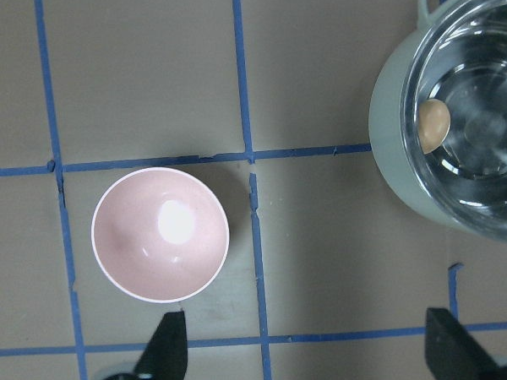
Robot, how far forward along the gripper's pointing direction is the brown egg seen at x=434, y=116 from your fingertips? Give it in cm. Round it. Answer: 27 cm
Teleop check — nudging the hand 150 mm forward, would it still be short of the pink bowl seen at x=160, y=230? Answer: yes
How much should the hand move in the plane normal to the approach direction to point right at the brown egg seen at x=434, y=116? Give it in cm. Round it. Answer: right 16 cm, up 10 cm
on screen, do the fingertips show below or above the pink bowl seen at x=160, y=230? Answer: below
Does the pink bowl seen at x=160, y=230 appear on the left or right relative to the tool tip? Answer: left
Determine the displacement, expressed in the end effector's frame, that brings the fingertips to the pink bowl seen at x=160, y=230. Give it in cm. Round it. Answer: left 15 cm, down 4 cm, forward 33 cm
